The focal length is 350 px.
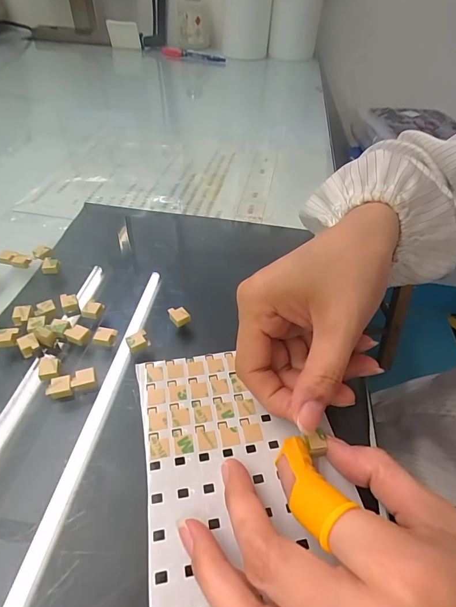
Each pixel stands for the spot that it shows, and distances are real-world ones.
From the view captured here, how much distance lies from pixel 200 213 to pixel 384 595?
29.5 cm

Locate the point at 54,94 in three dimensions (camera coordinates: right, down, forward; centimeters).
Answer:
(-37.5, -45.3, 76.0)

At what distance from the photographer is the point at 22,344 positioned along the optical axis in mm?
211

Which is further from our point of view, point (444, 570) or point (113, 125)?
point (113, 125)

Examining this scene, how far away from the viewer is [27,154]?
87.8cm

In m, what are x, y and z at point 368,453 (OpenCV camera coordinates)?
(0.064, 0.068, 0.162)

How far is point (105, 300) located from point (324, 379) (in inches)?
42.85

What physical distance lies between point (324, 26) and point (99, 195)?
77.5 centimetres

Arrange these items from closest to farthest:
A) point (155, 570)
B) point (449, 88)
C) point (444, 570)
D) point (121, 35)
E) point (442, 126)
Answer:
point (444, 570), point (155, 570), point (121, 35), point (442, 126), point (449, 88)

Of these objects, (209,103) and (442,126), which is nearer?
(442,126)

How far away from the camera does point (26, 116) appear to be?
78.7 centimetres

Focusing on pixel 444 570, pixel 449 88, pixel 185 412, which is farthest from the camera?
pixel 449 88

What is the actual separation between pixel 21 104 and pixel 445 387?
3.082 feet

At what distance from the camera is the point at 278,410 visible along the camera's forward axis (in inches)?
6.97

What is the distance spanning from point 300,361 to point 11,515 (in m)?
0.898

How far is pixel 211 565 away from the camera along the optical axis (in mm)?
130

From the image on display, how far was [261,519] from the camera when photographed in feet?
0.437

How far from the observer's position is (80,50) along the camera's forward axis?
2.298ft

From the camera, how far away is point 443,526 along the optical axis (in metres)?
0.133

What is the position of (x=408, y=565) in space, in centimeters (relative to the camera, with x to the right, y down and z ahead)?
(5.3, 7.7, 10.5)

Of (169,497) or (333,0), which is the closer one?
(169,497)

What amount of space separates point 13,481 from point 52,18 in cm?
106.5

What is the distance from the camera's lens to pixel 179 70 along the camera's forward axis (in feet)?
2.290
